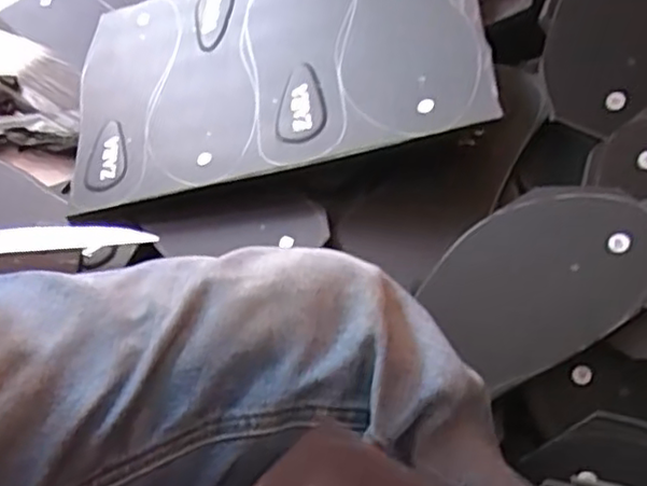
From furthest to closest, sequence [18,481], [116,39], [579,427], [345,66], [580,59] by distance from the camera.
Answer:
[116,39], [345,66], [580,59], [579,427], [18,481]

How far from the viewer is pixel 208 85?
0.61 m

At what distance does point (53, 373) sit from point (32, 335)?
27 mm

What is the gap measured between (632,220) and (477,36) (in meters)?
0.17

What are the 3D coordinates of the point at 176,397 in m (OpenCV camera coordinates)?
(-0.071, 0.073, 0.330)

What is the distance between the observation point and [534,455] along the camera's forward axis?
1.502 ft

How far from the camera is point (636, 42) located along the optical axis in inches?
19.57

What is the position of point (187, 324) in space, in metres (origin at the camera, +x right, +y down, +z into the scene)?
(-0.066, 0.039, 0.335)

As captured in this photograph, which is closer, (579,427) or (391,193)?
(579,427)

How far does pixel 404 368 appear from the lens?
349mm

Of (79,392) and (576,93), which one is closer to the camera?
(79,392)

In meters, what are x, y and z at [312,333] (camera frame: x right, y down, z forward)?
(-0.006, 0.043, 0.336)

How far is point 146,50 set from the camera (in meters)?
0.68

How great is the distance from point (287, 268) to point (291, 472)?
0.326 ft

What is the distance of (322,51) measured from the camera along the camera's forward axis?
1.878 ft

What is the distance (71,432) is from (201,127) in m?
0.32

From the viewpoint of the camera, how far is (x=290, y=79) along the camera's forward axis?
1.894ft

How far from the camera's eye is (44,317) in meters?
0.36

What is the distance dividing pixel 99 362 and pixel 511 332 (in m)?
0.25

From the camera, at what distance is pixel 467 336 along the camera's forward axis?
0.47 m

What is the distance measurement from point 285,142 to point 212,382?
0.838 ft

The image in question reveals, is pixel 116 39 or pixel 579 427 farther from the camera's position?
pixel 116 39

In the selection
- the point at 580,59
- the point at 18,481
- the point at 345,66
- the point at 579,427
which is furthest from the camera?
the point at 345,66
